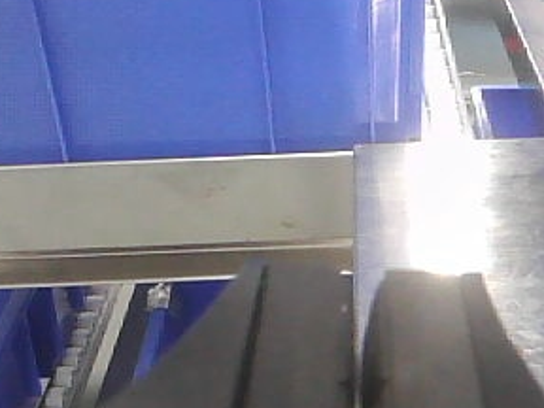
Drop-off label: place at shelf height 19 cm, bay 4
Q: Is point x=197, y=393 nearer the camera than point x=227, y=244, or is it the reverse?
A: point x=197, y=393
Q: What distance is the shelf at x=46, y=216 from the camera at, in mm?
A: 629 millimetres
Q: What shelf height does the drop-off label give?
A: 19 cm
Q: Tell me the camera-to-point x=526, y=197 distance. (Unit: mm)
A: 500 millimetres
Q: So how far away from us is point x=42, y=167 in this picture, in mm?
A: 609 millimetres
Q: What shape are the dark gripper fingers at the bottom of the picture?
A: They are blocky and taper toward their tips.
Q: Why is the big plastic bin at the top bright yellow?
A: It isn't yellow; it's blue.
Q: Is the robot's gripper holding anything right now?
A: No, the gripper appears empty.
